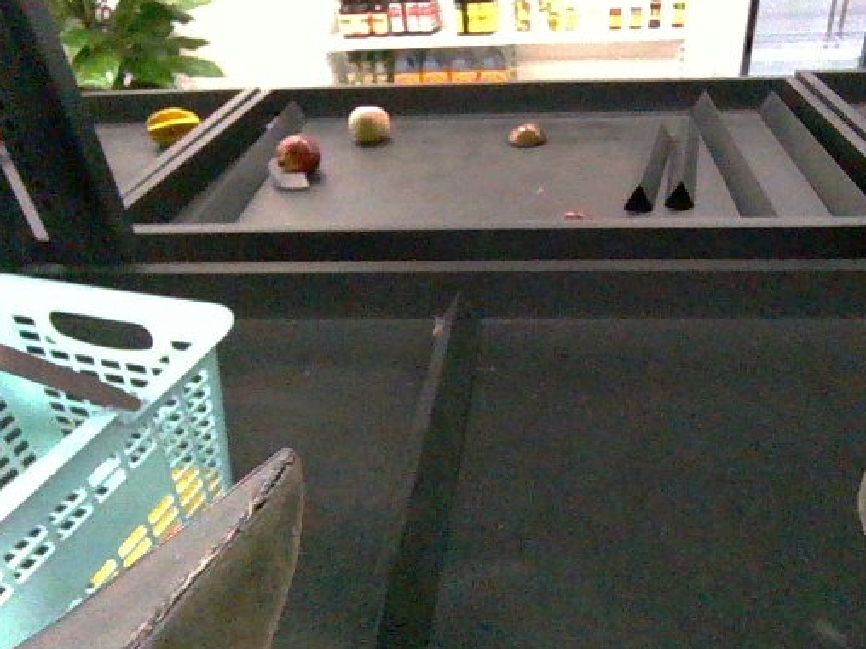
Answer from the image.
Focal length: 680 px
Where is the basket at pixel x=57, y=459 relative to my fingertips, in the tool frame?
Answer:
You'd move 26.6 centimeters to the left, 17.8 centimeters down and 20.6 centimeters forward.
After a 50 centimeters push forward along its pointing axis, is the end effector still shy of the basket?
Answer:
No
